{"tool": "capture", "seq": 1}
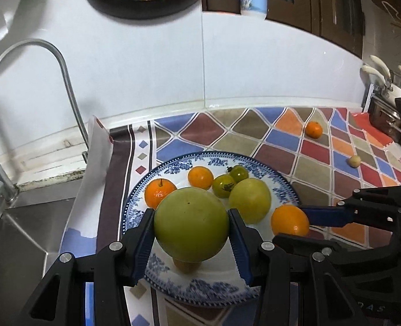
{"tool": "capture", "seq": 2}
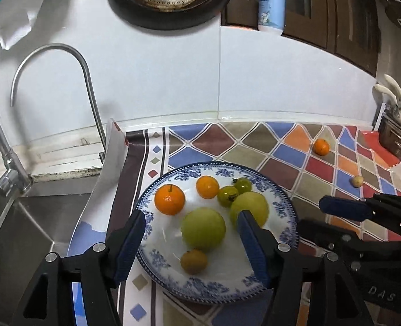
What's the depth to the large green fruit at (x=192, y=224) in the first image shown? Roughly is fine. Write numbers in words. three inches
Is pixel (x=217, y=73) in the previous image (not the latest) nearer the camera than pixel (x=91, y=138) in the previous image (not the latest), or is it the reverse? pixel (x=91, y=138) in the previous image (not the latest)
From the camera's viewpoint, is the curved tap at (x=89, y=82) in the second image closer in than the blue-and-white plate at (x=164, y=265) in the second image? no
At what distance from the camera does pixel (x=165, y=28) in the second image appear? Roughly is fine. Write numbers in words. ten inches
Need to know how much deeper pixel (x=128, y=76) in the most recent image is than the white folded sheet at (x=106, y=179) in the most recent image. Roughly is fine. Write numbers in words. two inches
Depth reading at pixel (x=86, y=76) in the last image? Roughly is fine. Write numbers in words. eight inches
